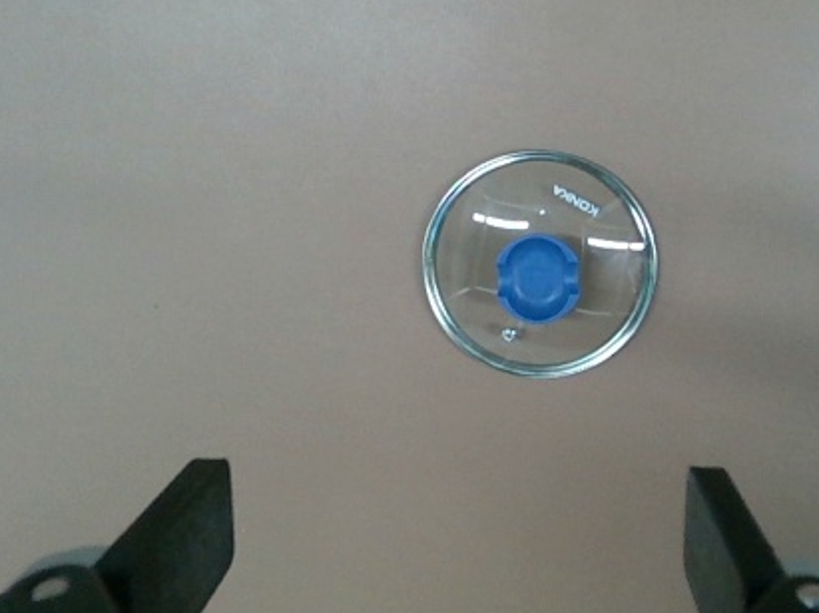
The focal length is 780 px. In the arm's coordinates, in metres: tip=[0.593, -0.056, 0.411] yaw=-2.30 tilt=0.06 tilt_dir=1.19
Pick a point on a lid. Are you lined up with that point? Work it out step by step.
Lid: pixel (543, 263)
Where the gripper would land: (522, 253)
Error right in the image: about 0.013 m
Error up in the image: about -0.007 m
Image right, in the arm's axes = (cos(yaw), sin(yaw)) = (cos(-2.30), sin(-2.30)) = (-0.666, -0.746)
Image up, in the arm's axes = (-sin(yaw), cos(yaw)) = (0.746, -0.666)
Move = error right * image right + error up * image up = 0.013 * (-0.666, -0.746) + (-0.007) * (0.746, -0.666) = (-0.014, -0.005) m
Goal = tip + move = (0.593, -0.056) + (-0.014, -0.005) = (0.579, -0.061) m
Length of the move = sqrt((-0.014)^2 + (-0.005)^2) = 0.015 m
Lined up (within 0.02 m)? 0.015 < 0.02, so yes
